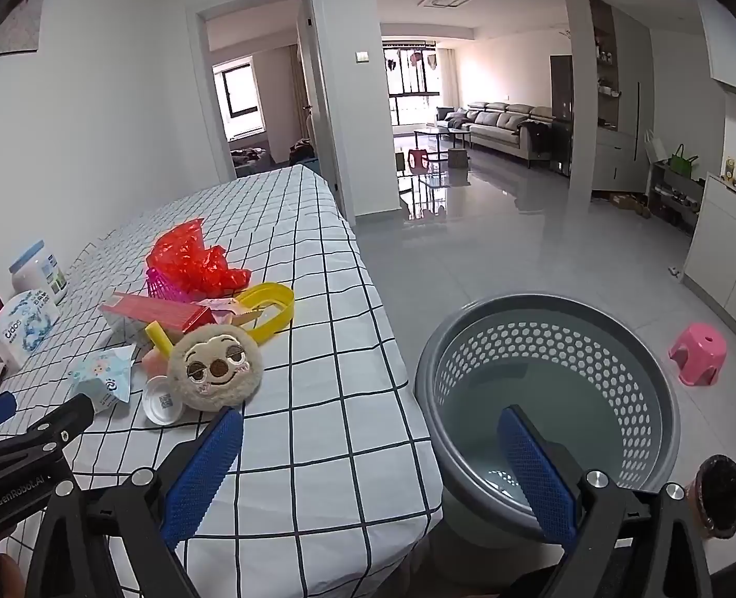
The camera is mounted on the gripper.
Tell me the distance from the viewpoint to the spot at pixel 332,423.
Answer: 0.21 m.
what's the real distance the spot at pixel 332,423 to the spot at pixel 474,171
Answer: 4.10 m.
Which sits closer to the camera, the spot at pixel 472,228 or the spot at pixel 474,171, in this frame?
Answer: The spot at pixel 472,228.
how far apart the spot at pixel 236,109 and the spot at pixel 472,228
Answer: 5.31 m.
